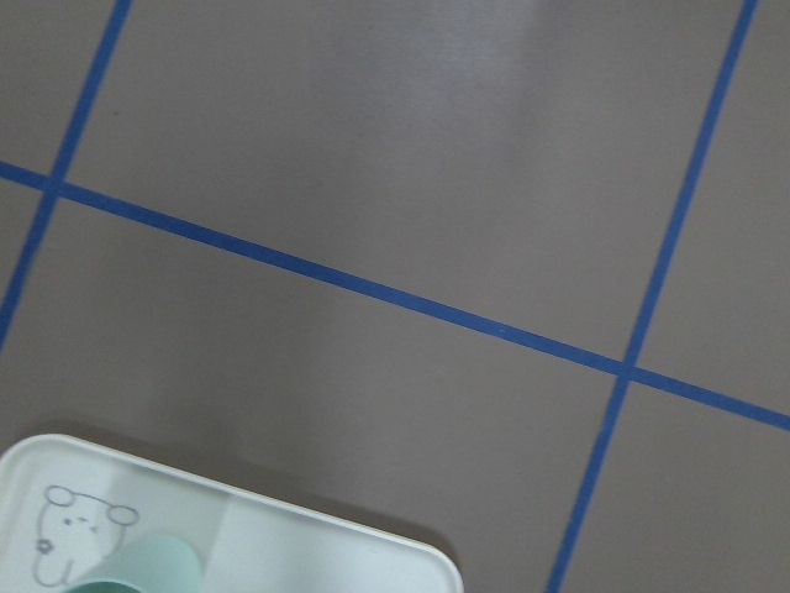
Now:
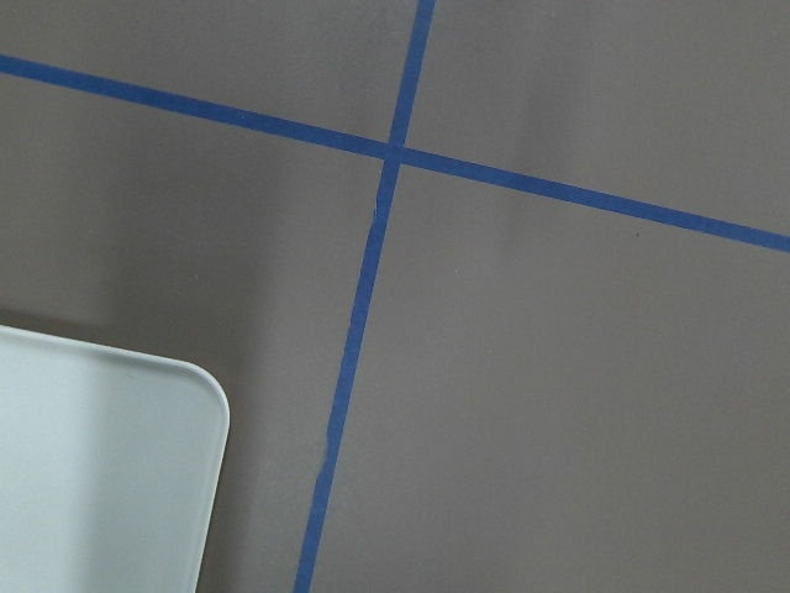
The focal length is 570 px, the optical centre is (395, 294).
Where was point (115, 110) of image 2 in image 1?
[253, 270]
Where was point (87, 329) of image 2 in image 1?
[201, 463]
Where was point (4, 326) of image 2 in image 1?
[127, 455]
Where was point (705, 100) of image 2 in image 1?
[770, 302]
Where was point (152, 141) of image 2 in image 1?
[282, 299]
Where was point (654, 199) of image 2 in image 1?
[720, 386]
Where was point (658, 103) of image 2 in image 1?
[729, 301]
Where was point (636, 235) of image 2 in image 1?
[701, 417]
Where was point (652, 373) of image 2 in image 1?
[705, 543]
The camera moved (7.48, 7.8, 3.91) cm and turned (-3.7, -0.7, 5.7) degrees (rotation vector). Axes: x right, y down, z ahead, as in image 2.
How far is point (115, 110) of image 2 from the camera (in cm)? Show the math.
Same point in image 1: (253, 270)
Lens distortion: small
Without the rotation = (253, 270) rotated by (3.7, 0.7, -5.7) degrees = (256, 247)
Disparity in x = 256 − 115 = 141 px
Pixels from centre = 256 − 395 = -139 px
Depth = (focal length × move right − pixels from centre × move ahead) ÷ disparity = (570 × 7.48 − (-139) × 3.91) ÷ 141 = (4263.6 − (-543.49)) ÷ 141 = 4807.09 ÷ 141 = 34.1 cm
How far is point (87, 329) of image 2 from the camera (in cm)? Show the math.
Same point in image 1: (201, 463)
Lens distortion: small
Without the rotation = (201, 463) rotated by (3.7, 0.7, -5.7) degrees = (228, 441)
Disparity in x = 228 − 87 = 141 px
Pixels from centre = 228 − 395 = -167 px
Depth = (focal length × move right − pixels from centre × move ahead) ÷ disparity = (570 × 7.48 − (-167) × 3.91) ÷ 141 = (4263.6 − (-652.97)) ÷ 141 = 4916.57 ÷ 141 = 34.9 cm
